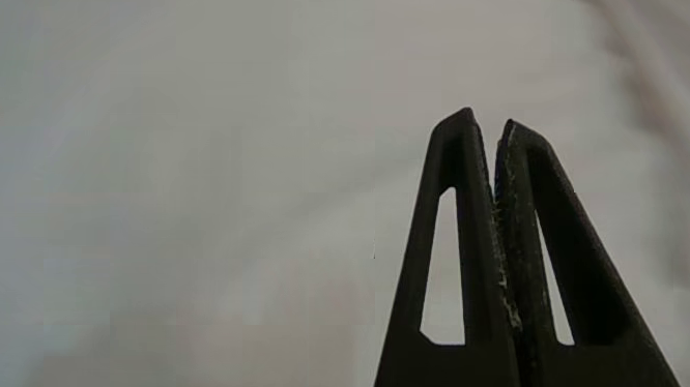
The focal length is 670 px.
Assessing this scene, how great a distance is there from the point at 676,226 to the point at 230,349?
0.701 ft

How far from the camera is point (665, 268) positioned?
0.296m

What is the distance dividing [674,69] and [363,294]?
23.5 cm

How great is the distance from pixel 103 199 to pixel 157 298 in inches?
1.63

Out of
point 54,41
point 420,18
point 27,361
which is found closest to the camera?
point 27,361

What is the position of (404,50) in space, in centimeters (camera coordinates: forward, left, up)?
(33.3, -3.1, 7.2)

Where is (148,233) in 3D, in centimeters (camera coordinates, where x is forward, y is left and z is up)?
(24.0, 6.5, -1.3)

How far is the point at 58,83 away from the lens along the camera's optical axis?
0.895 feet

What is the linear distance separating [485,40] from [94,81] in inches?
7.83

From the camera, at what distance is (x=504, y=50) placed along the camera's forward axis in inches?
14.32

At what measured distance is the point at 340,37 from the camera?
0.323 meters

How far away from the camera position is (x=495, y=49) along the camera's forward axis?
36.2 cm

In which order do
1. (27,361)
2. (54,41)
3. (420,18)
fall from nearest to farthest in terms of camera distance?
(27,361) → (54,41) → (420,18)

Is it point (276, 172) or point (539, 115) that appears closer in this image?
point (276, 172)

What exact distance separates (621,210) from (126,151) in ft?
0.729

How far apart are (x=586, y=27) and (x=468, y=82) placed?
0.444ft

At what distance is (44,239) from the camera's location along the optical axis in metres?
0.236

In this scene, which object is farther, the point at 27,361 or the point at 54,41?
the point at 54,41

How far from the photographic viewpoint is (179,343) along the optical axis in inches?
8.89

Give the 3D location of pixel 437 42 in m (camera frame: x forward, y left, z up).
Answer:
(0.346, -0.049, 0.079)

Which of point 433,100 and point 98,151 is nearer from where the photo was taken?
point 98,151

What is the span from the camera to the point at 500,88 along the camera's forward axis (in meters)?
0.339

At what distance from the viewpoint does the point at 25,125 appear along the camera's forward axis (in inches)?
10.22
